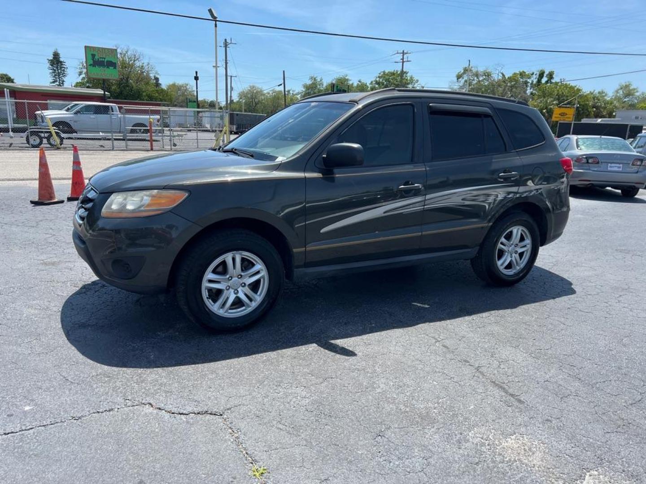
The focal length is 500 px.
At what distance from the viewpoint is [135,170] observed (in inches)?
153

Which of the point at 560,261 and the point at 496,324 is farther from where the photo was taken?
the point at 560,261

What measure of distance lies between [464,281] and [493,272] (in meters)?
0.43

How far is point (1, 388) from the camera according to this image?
2936 mm

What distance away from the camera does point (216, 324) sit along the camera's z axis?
146 inches

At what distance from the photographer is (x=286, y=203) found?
12.4 feet

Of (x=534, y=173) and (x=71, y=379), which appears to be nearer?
(x=71, y=379)

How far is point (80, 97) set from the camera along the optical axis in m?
46.0

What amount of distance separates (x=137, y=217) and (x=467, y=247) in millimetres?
3070

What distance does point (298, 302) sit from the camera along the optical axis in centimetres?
455

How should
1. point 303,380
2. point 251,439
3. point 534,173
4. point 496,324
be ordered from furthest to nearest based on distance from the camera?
point 534,173 → point 496,324 → point 303,380 → point 251,439

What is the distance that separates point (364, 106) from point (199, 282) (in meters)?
2.03

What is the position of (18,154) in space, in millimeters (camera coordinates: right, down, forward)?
(-10541, -3037, 17266)

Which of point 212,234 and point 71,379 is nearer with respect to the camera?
point 71,379

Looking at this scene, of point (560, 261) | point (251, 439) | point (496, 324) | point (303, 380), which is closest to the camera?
point (251, 439)

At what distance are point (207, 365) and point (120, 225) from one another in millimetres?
1138

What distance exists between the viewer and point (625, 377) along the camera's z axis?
3477 millimetres

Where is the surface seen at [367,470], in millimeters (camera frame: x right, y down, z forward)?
(216, 1118, 2434)

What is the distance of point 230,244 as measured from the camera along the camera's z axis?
143 inches

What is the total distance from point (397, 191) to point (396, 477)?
2.44 metres

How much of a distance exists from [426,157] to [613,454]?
271 cm

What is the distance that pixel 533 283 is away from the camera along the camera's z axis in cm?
544

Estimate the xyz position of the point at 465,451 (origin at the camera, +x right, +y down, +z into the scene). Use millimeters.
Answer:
(748, 1099, 2619)
